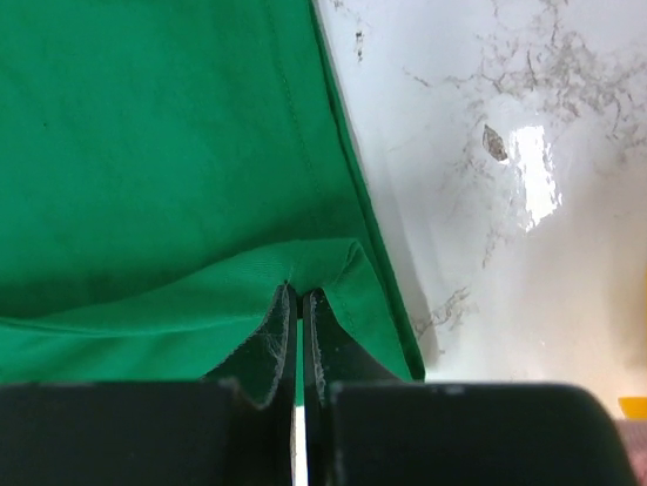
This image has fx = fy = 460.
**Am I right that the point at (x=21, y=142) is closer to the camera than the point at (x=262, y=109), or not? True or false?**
false

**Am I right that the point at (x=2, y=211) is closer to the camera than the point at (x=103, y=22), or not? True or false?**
false

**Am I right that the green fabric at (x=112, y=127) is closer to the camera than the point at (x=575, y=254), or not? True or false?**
false

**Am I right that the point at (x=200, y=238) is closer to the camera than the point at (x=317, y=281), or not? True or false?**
false

